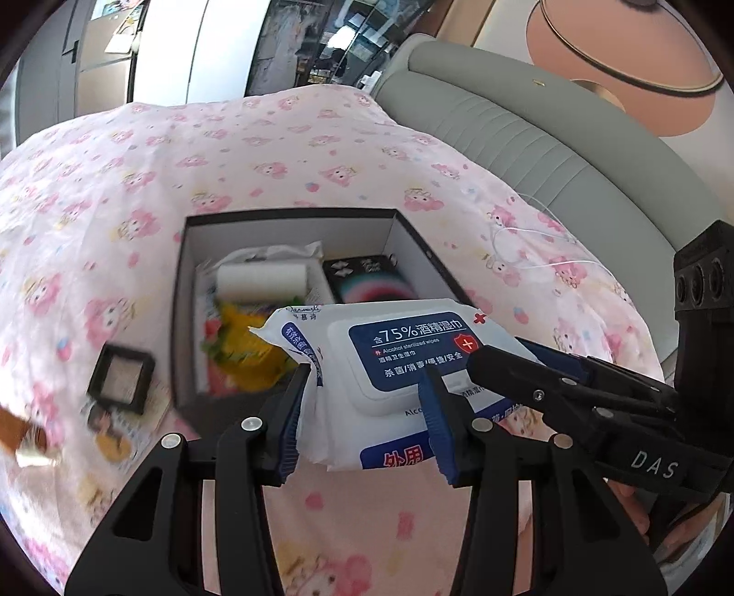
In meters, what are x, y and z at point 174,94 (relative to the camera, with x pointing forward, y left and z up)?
(1.091, 1.195, 1.274)

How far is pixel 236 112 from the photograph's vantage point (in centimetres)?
79.6

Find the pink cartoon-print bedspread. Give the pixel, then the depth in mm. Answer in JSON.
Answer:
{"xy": [138, 184], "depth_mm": 400}

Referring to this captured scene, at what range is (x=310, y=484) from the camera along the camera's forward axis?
21.8cm

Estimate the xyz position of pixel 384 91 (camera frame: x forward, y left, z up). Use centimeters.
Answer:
(104.2, -8.7, 95.4)

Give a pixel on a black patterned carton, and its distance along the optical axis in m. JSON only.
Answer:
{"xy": [367, 280], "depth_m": 0.372}

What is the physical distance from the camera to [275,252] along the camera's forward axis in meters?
0.363

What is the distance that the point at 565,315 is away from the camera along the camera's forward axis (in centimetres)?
40.5

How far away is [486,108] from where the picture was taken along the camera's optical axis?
0.693 m

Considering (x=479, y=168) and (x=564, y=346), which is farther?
(x=479, y=168)

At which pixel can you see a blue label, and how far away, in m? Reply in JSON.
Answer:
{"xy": [395, 362], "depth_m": 0.132}

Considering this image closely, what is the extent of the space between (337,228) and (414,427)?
1.041 feet

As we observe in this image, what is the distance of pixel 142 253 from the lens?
0.320m

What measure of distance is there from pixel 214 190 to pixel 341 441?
0.537 meters

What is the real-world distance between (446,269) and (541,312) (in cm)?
21.3

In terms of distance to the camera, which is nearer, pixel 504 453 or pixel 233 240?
pixel 504 453

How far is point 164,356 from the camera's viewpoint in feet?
0.817

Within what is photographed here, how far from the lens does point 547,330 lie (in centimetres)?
37.6

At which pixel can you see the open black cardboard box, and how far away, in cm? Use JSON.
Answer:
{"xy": [404, 229], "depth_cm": 39.5}

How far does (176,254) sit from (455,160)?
73.2cm

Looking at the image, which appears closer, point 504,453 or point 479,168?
point 504,453

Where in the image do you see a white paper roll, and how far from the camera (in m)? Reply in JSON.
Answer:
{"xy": [262, 280], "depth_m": 0.293}
